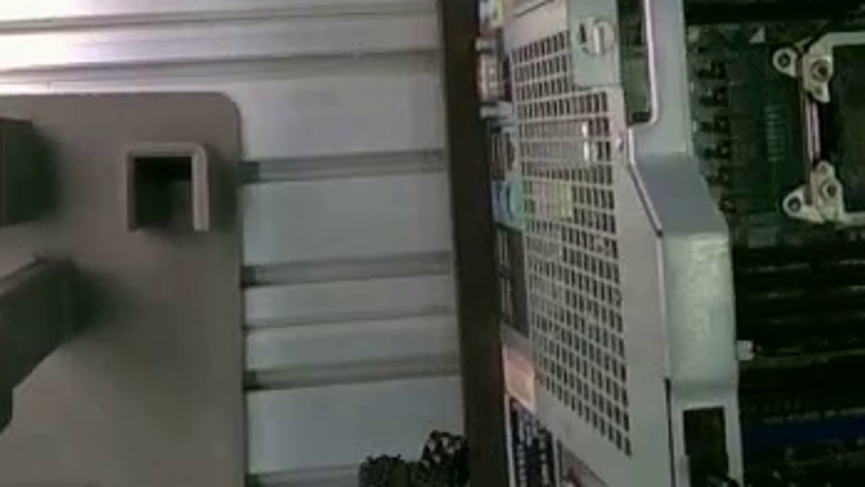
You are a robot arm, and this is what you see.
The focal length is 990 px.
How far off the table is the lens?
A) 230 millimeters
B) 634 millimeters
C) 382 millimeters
C)
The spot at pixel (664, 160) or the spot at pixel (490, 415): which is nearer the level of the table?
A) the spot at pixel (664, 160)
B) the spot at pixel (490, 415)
B)
